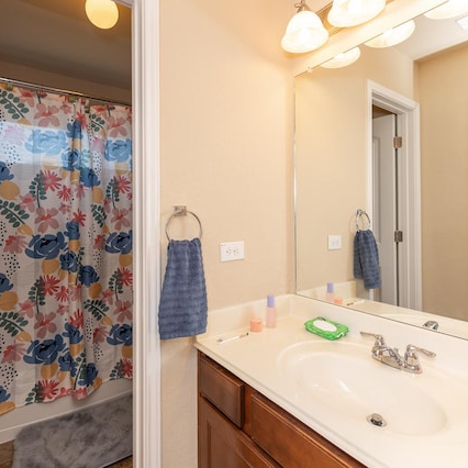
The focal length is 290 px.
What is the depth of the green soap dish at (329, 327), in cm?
121.5
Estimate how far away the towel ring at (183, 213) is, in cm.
113.2
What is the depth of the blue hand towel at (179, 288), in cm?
107.1
